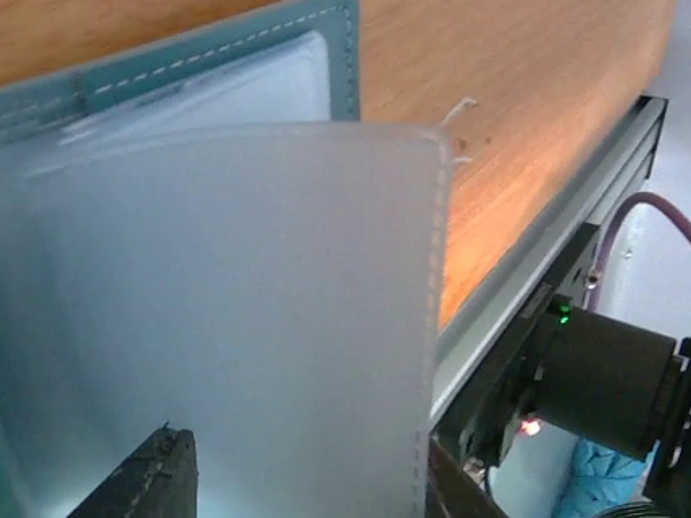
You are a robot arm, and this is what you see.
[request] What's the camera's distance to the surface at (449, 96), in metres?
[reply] 0.183
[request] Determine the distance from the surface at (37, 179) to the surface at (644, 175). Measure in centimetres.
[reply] 57.7
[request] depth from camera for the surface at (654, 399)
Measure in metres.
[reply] 0.300
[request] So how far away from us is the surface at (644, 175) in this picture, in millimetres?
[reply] 565
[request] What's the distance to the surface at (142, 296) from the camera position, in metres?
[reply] 0.087
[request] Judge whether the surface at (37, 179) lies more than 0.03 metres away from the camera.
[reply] Yes.
